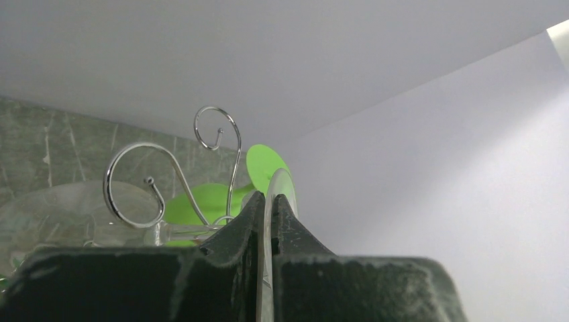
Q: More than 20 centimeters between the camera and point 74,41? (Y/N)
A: Y
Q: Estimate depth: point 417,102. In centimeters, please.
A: Roughly 81.8 centimeters.
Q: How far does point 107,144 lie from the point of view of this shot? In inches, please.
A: Looks like 20.9 inches.
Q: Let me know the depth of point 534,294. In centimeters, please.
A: Approximately 66.7 centimeters.
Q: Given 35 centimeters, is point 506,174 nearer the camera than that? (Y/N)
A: N
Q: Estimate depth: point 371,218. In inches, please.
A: Roughly 33.4 inches.
